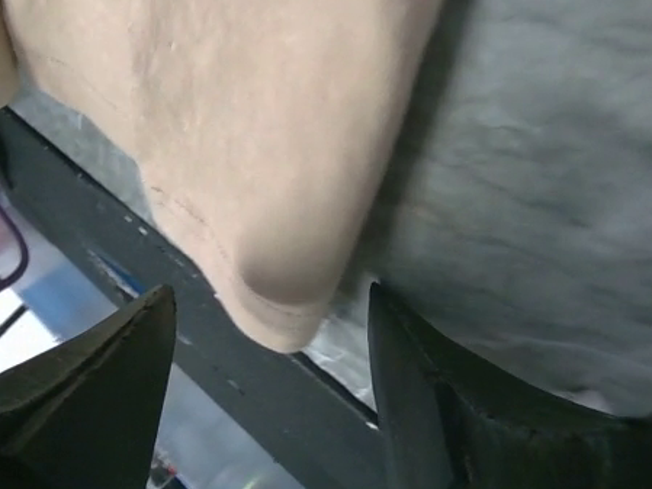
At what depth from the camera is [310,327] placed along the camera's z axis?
0.509 feet

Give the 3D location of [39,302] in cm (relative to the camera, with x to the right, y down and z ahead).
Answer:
(-33.8, 6.9, 65.5)

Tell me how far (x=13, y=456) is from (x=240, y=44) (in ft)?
0.29

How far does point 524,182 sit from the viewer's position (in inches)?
3.87

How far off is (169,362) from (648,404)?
10.4 cm

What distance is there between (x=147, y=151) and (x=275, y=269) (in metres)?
0.06

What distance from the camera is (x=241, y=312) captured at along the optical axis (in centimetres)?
16.8

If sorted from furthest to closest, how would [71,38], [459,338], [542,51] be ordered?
[71,38]
[459,338]
[542,51]

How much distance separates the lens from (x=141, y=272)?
288mm

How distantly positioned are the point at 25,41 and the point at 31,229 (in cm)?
26.2

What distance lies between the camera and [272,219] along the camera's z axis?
134 millimetres

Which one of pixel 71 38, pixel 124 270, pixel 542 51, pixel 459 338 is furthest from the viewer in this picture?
pixel 124 270

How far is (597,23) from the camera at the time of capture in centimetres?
7.5

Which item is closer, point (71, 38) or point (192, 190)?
point (192, 190)

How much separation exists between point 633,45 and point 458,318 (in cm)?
7.3

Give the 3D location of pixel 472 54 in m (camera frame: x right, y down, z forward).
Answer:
(0.023, -0.030, 0.090)

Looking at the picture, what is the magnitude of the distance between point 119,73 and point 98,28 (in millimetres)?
14

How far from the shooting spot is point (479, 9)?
0.279 ft

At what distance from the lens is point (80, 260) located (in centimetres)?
36.6

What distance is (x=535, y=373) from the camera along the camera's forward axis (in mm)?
126

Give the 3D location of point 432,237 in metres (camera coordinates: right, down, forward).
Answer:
(0.022, -0.002, 0.123)

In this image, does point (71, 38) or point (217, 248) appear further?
point (71, 38)

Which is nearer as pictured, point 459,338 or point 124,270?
point 459,338
